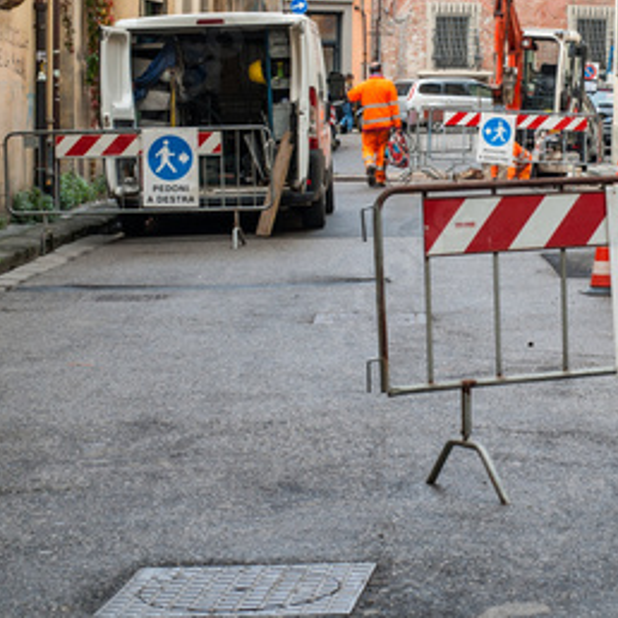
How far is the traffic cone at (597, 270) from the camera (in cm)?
1365.6
